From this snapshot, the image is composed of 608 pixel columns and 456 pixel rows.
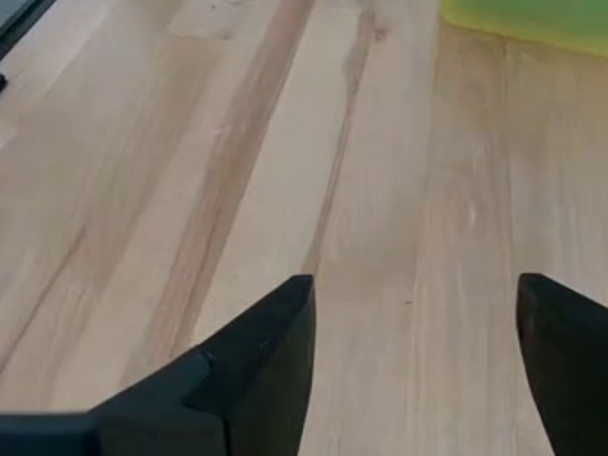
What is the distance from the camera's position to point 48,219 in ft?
0.980

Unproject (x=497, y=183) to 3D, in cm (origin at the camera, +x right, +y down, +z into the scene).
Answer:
(10.5, -2.4, 30.1)

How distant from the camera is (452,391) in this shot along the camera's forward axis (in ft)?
0.769

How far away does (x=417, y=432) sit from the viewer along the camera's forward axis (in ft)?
0.739

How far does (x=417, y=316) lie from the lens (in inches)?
10.05

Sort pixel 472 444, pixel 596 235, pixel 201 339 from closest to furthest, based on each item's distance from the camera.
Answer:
pixel 472 444 → pixel 201 339 → pixel 596 235

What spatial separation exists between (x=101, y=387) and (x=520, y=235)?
202 millimetres

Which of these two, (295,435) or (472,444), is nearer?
(295,435)

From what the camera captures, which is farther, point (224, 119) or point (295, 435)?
point (224, 119)

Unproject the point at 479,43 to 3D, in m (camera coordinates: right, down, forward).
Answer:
(0.121, -0.127, 0.380)

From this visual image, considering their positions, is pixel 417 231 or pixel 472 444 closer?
pixel 472 444

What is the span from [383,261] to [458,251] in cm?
3.7

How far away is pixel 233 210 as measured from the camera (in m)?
0.297

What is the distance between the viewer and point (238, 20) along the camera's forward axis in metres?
0.404

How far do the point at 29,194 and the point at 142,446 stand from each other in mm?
297

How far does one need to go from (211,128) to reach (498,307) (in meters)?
0.187

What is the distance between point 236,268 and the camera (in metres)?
0.275

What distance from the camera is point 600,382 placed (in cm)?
7.3

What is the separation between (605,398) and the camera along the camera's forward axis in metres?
0.072

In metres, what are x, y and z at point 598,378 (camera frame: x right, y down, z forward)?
(0.039, 0.020, 0.074)

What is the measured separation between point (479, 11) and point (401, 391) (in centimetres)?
26.9

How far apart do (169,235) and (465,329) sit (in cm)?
14.8

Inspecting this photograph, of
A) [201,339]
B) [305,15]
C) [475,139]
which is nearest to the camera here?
[201,339]
